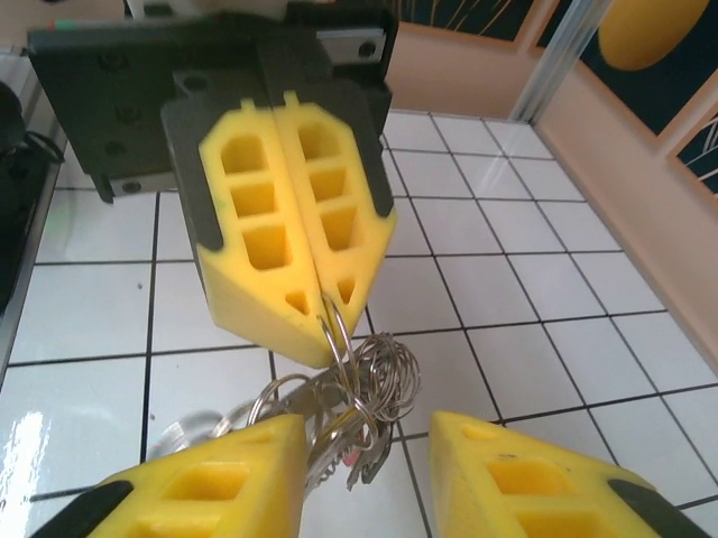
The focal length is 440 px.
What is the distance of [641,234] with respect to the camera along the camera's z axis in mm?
637

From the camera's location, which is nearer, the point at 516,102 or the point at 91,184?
the point at 91,184

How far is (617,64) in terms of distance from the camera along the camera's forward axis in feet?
2.191

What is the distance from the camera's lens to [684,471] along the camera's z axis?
41.7cm

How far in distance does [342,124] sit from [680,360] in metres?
0.563

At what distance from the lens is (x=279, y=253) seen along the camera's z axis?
111mm

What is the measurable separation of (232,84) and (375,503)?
1.047 ft

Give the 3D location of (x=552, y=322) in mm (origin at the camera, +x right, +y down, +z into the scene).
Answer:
(220, 55, 500)

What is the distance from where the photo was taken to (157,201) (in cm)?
47.2

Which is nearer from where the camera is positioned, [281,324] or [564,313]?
[281,324]

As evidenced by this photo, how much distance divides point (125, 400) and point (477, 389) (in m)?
0.304

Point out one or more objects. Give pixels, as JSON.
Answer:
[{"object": "keyring", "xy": [379, 376]}]

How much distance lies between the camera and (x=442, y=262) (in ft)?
1.695

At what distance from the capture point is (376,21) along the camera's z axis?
140 millimetres

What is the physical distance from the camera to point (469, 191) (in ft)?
2.028

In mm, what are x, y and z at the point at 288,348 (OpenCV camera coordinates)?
(-18, 19, 111)

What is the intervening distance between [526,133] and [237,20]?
2.425ft

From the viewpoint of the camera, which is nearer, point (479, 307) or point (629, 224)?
point (479, 307)
